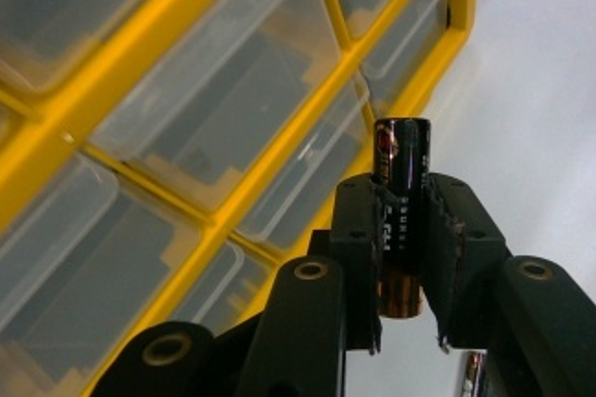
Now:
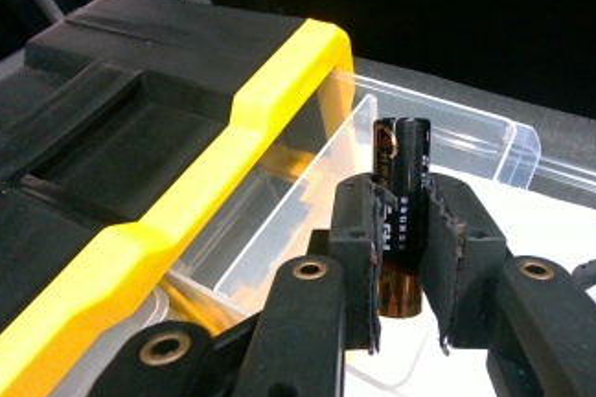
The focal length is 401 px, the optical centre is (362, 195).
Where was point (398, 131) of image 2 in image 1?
moved
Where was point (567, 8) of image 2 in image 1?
out of view
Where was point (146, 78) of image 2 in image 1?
out of view
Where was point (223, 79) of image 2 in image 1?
out of view
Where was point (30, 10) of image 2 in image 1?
out of view
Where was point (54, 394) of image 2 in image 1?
out of view
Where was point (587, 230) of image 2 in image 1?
out of view
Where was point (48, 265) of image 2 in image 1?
out of view
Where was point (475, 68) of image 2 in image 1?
out of view
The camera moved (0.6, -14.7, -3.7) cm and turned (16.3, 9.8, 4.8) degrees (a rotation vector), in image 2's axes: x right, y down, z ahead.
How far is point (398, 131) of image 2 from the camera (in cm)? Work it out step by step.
Match in image 1: it moved, so can't triangulate
Depth by eye ≈ 8.5 cm
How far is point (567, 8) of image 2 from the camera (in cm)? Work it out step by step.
Match in image 1: out of view, so can't triangulate
Depth by eye ≈ 101.1 cm
